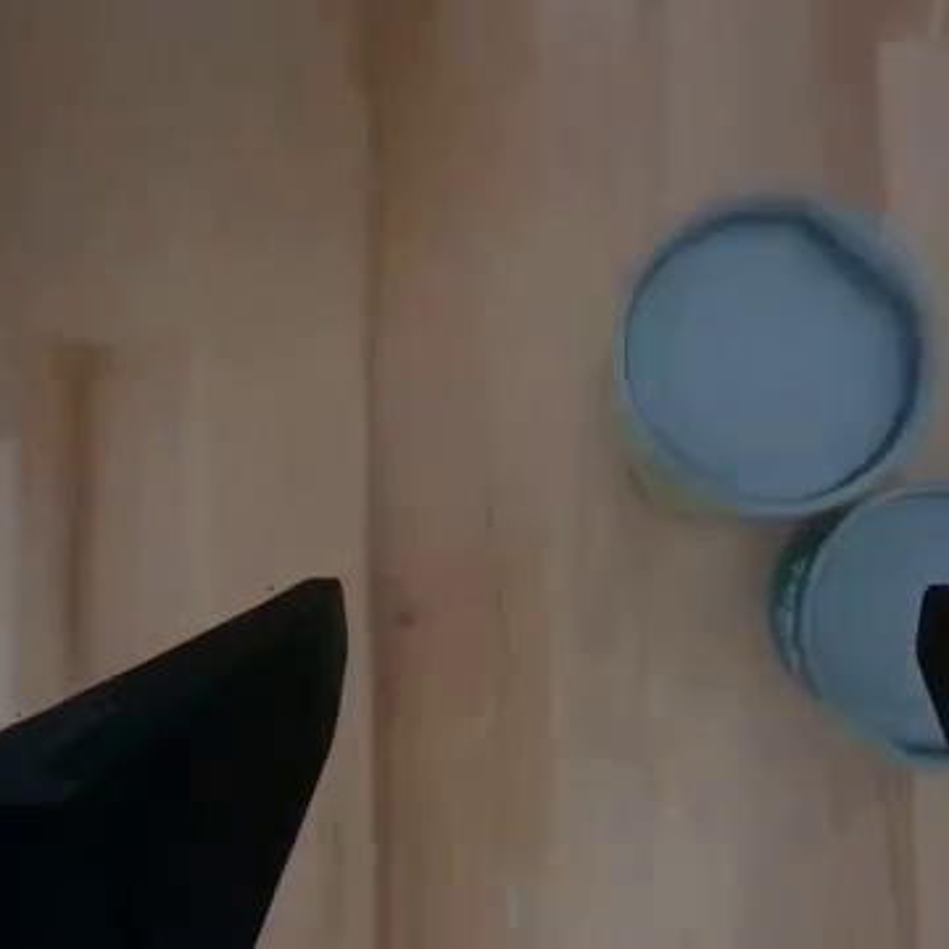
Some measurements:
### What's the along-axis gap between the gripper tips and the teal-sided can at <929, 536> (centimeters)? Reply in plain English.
8.5 centimeters ahead.

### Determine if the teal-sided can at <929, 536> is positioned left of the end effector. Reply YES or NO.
NO

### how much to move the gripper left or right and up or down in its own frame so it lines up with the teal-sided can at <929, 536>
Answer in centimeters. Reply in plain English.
It's 7.2 centimeters to the right and 2.4 centimeters down.

